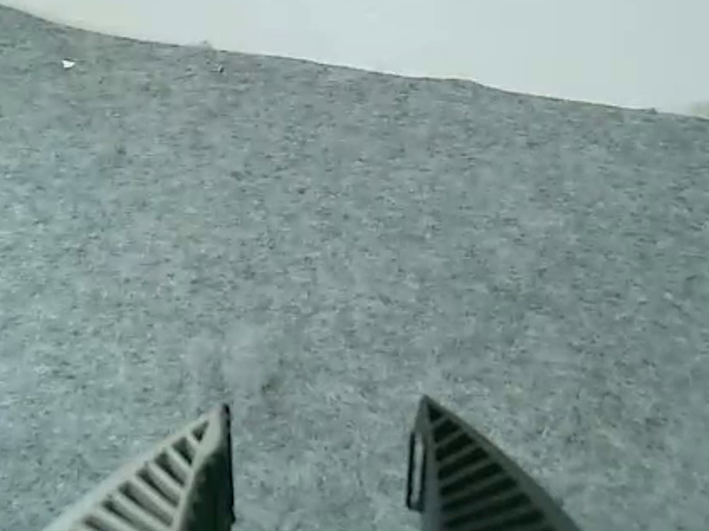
Q1. Please tell me the depth of the spot at pixel column 229, row 101 as seen from the camera. A rough figure will do. Spell it out.
A1. Forty-one centimetres.

Q2. What's the length of the vector from the spot at pixel column 177, row 370 to the spot at pixel column 0, row 170? A rough figure will do. Spell it out.
A2. Sixteen centimetres.

Q3. In this picture, how far from the camera is the spot at pixel column 177, row 370? A rough figure will do. Spell it out.
A3. Twenty-eight centimetres.

Q4. how far away is the spot at pixel column 496, row 226 from the camera in this shot
A rough figure will do. Spell it out.
A4. Thirty-four centimetres.

Q5. How far does the camera sit from the spot at pixel column 587, row 115? A rough figure will do. Spell it out.
A5. Forty centimetres.

Q6. From this vantage point, how far off is the spot at pixel column 488, row 52? A rough figure will do. Spell it out.
A6. Forty-two centimetres.

Q7. Please report the distance between the lens and the spot at pixel column 0, row 170. A rough figure will do. Spell it out.
A7. Thirty-seven centimetres.

